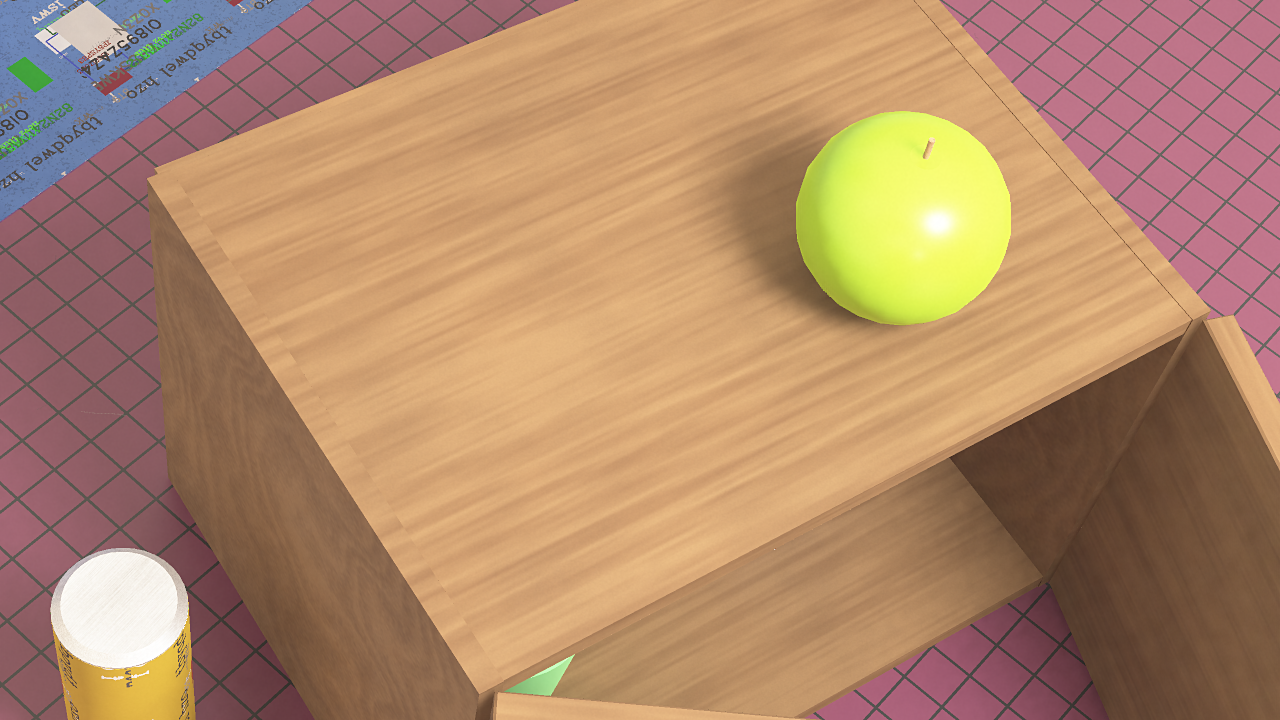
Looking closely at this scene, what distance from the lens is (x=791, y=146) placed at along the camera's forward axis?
3.163 ft

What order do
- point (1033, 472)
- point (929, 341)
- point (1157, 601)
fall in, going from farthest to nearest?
point (1033, 472)
point (1157, 601)
point (929, 341)

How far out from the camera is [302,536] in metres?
0.93

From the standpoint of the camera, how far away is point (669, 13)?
996 millimetres

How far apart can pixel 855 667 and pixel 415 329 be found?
0.31 m

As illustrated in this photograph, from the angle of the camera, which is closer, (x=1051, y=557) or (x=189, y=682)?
(x=189, y=682)

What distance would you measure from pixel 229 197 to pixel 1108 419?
1.285 feet

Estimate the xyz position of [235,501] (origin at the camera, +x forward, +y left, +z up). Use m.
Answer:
(1.004, 0.174, -0.061)

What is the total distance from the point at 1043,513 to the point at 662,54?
29.4 cm

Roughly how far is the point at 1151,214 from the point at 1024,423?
0.24 meters

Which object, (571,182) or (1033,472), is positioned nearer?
(571,182)

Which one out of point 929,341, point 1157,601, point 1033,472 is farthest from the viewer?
point 1033,472

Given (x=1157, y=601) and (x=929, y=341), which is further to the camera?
(x=1157, y=601)

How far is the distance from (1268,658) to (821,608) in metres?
0.23

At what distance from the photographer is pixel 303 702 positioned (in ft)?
3.44

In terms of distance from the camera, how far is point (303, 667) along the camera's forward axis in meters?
1.02

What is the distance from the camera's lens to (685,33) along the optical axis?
39.00 inches

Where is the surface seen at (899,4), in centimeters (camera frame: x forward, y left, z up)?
(101.6, -11.3, 15.5)

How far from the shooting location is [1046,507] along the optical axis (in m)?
1.09

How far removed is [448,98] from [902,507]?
12.84 inches

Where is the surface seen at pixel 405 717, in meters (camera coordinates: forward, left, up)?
(0.907, 0.091, -0.139)

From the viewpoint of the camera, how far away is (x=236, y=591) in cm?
107.3

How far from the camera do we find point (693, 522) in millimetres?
859
